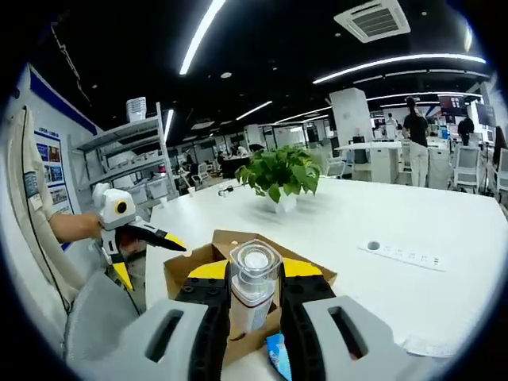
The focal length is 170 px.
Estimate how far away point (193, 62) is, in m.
2.037
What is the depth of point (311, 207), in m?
0.732
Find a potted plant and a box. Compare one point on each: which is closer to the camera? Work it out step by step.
Potted plant: at (282, 172), depth ≈ 66.4 cm
Box: at (178, 267), depth ≈ 38.2 cm
Comparison: 38.2 < 66.4
Answer: box
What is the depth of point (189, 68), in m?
2.082
